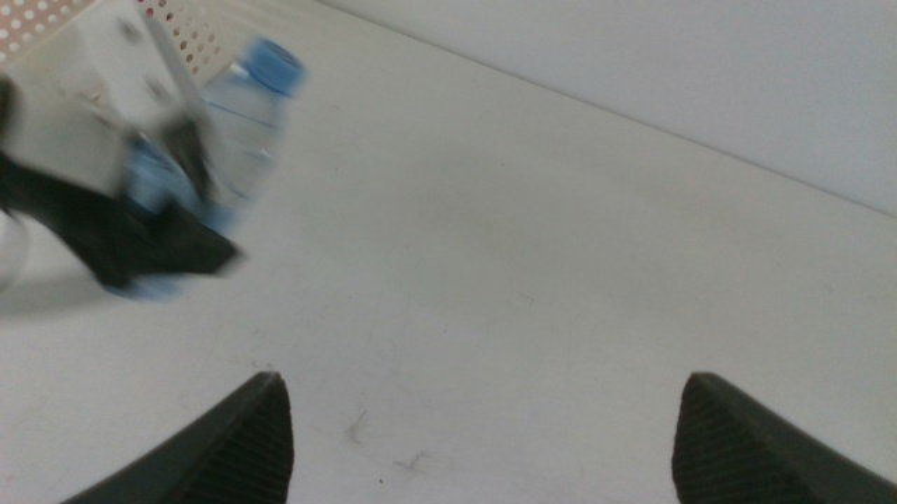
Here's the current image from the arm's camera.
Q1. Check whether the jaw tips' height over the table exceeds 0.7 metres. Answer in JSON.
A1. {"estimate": false}

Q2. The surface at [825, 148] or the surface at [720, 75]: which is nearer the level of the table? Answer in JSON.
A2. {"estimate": "surface at [825, 148]"}

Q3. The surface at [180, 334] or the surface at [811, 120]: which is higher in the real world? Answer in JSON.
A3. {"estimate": "surface at [811, 120]"}

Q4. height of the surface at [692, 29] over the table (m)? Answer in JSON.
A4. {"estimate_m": 0.110}

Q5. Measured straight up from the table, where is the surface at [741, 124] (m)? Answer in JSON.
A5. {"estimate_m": 0.036}

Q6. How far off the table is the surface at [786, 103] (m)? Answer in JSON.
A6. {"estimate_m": 0.075}

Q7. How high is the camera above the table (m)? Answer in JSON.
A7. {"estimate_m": 0.455}

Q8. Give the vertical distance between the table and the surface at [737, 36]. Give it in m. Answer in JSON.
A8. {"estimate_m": 0.118}

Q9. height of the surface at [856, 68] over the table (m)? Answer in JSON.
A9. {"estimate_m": 0.128}

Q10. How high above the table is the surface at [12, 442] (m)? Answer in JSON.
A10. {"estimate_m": 0.000}

